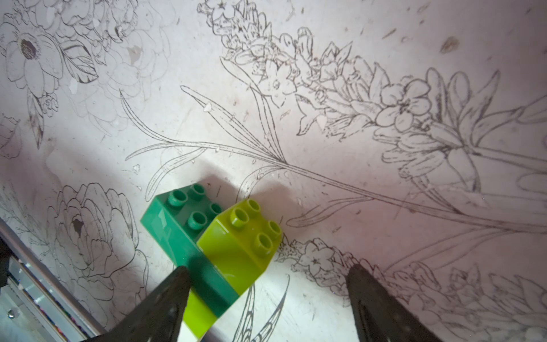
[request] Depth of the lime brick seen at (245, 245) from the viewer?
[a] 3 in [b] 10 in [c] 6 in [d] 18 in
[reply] [a] 3 in
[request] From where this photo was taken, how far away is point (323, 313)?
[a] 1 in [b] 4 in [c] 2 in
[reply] [b] 4 in
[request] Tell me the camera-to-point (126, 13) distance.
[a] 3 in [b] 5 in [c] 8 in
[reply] [b] 5 in
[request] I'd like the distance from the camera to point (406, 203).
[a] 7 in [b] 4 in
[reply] [b] 4 in
